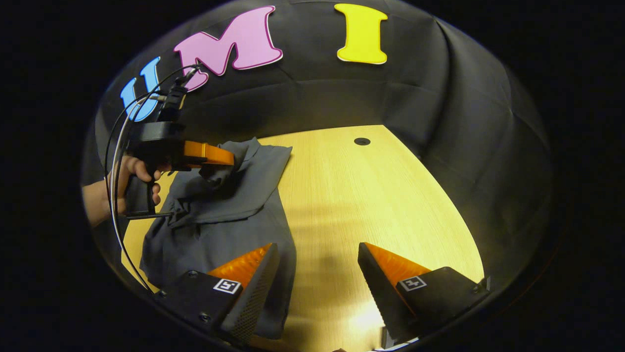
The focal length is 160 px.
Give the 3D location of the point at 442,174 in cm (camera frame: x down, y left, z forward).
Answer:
(-1.2, -58.1, 53.9)

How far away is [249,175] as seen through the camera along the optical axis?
41.8 centimetres

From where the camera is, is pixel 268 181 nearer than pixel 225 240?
No

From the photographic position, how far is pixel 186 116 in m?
0.447

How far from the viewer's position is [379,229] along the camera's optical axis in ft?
0.831

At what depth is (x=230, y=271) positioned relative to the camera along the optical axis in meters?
0.085

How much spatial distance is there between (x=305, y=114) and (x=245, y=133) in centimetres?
25.7

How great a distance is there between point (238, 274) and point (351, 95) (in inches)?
23.75

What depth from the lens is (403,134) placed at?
24.13 inches

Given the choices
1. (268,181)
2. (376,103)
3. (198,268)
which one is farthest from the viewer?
(376,103)

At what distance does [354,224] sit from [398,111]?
0.562 metres

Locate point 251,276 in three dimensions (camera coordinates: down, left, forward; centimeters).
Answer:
(7.8, 4.2, 8.4)

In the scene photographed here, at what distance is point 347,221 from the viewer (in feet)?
0.917

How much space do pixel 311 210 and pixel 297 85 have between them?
43.3 cm

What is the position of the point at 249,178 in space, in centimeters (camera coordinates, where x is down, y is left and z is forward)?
(0.8, 16.7, 40.3)

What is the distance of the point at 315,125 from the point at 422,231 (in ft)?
1.766

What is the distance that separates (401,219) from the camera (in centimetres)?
26.1

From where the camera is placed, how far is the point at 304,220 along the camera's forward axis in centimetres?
29.5

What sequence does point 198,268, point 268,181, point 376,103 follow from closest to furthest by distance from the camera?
point 198,268, point 268,181, point 376,103

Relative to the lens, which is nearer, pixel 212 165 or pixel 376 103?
pixel 212 165

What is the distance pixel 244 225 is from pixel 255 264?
211 millimetres

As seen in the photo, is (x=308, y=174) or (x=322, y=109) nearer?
(x=308, y=174)

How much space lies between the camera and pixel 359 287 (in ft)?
0.574
